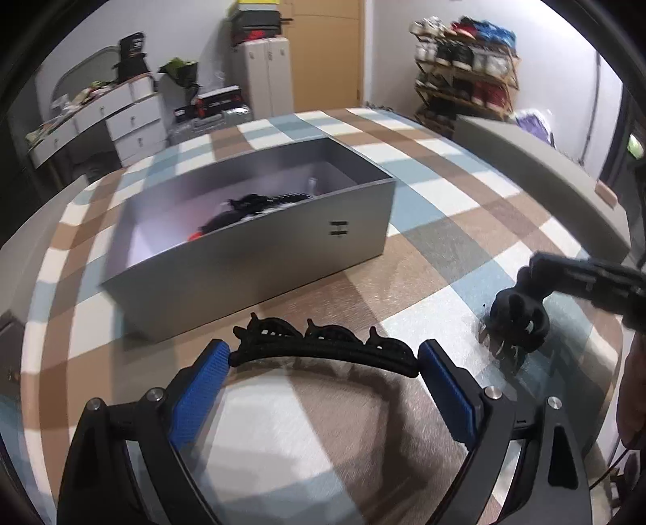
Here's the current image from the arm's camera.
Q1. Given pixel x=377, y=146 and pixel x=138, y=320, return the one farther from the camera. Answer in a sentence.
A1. Between pixel x=377, y=146 and pixel x=138, y=320, the object deeper in the scene is pixel x=377, y=146.

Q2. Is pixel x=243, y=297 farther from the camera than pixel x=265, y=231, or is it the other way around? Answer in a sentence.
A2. Of the two, pixel x=243, y=297 and pixel x=265, y=231, the farther is pixel x=243, y=297.

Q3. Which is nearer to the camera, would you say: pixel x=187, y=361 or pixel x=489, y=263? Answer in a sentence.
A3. Between pixel x=489, y=263 and pixel x=187, y=361, the nearer to the camera turns out to be pixel x=187, y=361.

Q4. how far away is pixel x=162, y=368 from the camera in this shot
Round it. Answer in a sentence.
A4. The picture puts pixel x=162, y=368 at a depth of 5 inches.

